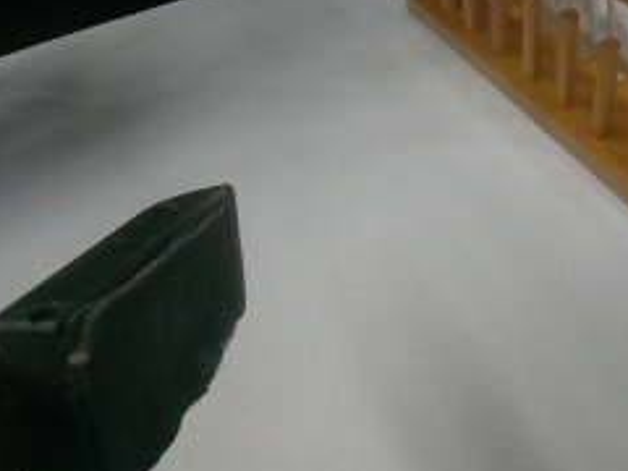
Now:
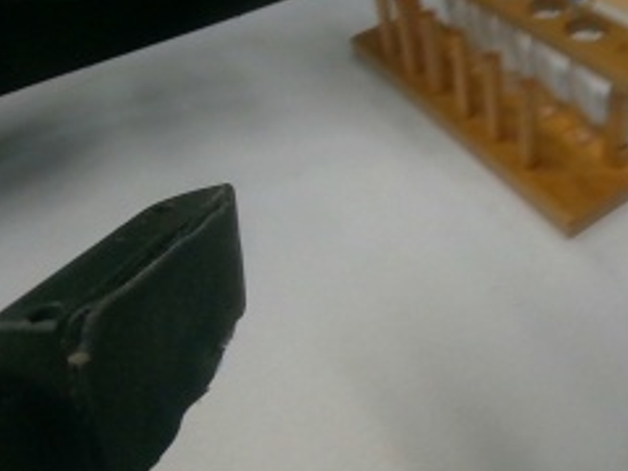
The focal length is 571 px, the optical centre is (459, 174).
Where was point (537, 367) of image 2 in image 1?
[609, 350]
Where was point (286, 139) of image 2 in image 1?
[338, 97]
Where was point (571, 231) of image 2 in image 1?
out of view
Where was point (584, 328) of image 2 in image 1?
out of view
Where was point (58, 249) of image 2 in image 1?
[107, 201]
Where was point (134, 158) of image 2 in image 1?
[182, 110]
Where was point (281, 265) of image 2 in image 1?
[335, 228]
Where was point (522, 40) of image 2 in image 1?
out of view
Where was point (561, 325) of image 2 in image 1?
out of view
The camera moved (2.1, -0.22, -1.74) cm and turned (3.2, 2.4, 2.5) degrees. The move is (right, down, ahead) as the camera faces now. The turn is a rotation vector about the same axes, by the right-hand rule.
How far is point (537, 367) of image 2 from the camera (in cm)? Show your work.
In image 1: (609, 350)
Lens distortion: small
Corrected for the turn = (609, 350) rotated by (-3.2, -2.4, -2.5) degrees = (594, 377)
Parallax in x = 594 - 537 = 57 px
Pixels from centre = 594 - 459 = 135 px
Depth = (focal length · move right - pixels from centre · move ahead) / parallax = (571 · 2.1 - 135 · (-1.74)) / 57 = (1199.1 - (-234.9)) / 57 = 1434 / 57 = 25.2 cm
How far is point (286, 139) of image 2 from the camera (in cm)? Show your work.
In image 1: (338, 97)
Lens distortion: small
Corrected for the turn = (338, 97) rotated by (-3.2, -2.4, -2.5) degrees = (311, 135)
Parallax in x = 311 - 286 = 25 px
Pixels from centre = 311 - 459 = -148 px
Depth = (focal length · move right - pixels from centre · move ahead) / parallax = (571 · 2.1 - (-148) · (-1.74)) / 25 = (1199.1 - 257.52) / 25 = 941.58 / 25 = 37.7 cm
